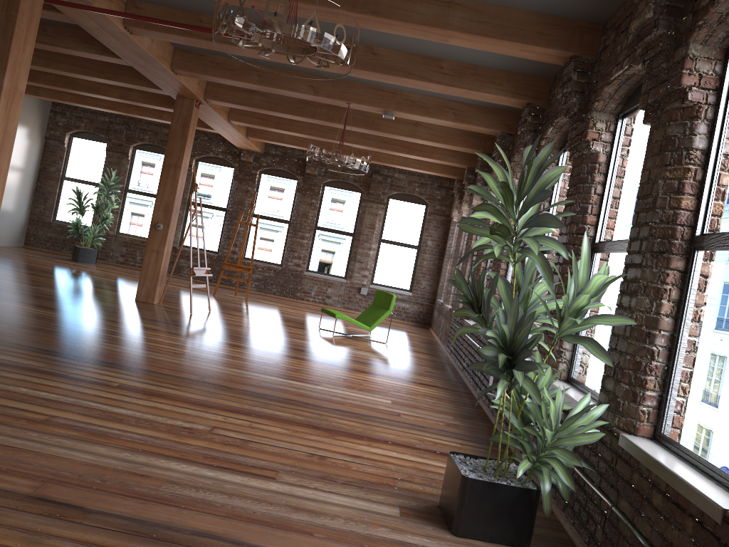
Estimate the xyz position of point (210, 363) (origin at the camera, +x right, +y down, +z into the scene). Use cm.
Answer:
(-149, 115, 608)

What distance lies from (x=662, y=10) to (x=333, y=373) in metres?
4.73

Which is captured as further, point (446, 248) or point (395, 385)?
point (446, 248)

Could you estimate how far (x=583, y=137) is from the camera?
4729 mm

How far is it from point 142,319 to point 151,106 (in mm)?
4647

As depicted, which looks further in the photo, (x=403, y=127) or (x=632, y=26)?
(x=403, y=127)

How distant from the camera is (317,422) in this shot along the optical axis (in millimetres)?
4805

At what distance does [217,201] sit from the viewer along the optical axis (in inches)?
565

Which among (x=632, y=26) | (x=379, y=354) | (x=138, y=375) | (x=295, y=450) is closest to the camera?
(x=632, y=26)

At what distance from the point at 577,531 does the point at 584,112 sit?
116 inches

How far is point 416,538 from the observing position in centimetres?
310

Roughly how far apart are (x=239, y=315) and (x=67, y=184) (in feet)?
23.2

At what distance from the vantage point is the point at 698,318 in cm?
299

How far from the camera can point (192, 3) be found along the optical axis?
241 inches

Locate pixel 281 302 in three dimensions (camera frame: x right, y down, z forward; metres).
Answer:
(-1.74, 1.22, 13.23)

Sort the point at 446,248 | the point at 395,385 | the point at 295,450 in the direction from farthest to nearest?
the point at 446,248, the point at 395,385, the point at 295,450

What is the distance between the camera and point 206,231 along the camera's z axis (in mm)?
14307

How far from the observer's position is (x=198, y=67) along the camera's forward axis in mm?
7839

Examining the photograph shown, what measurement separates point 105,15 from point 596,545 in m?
5.93

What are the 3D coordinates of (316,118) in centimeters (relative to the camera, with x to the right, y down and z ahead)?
(-71, -185, 927)

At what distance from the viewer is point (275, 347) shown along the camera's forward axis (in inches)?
303

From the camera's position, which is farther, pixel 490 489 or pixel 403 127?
pixel 403 127

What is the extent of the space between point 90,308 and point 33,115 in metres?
7.82
